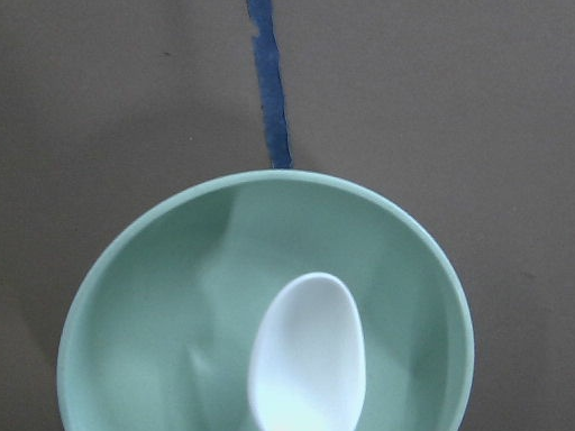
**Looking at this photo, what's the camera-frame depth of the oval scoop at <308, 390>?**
About 15.1 centimeters.

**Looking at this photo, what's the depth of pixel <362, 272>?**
About 21.1 centimeters.

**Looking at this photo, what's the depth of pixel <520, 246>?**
About 23.4 centimeters.

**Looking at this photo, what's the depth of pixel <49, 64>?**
About 19.2 centimeters.

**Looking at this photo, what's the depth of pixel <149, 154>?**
About 20.3 centimeters.

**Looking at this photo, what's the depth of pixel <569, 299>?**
About 24.2 centimeters.

